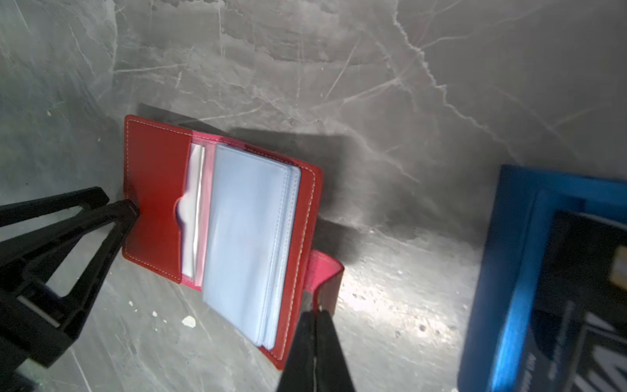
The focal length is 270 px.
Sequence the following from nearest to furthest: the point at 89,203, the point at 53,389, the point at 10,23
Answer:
the point at 89,203 → the point at 10,23 → the point at 53,389

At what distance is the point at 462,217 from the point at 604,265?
0.156 ft

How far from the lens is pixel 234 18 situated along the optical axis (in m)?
0.15

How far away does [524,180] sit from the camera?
0.339ft

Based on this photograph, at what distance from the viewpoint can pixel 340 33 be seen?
5.08 inches

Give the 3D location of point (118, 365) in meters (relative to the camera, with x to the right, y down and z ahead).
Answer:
(-0.172, 0.138, 0.246)

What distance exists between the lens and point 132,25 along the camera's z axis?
17.9 cm

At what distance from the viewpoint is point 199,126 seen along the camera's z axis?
171 millimetres

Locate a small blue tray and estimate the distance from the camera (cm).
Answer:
(511, 272), 10.9 cm

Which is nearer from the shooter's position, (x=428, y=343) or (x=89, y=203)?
(x=428, y=343)

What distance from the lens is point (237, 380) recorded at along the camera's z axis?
0.646 feet

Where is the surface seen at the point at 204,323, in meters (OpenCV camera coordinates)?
(-0.079, 0.085, 0.200)

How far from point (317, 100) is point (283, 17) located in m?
0.05

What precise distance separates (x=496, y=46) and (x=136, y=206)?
0.23 m

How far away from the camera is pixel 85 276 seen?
175 millimetres

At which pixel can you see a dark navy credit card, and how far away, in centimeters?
(593, 293), 8.9 centimeters

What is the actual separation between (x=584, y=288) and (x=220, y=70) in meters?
0.19

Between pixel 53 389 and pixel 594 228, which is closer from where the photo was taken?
pixel 594 228

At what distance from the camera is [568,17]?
0.10m
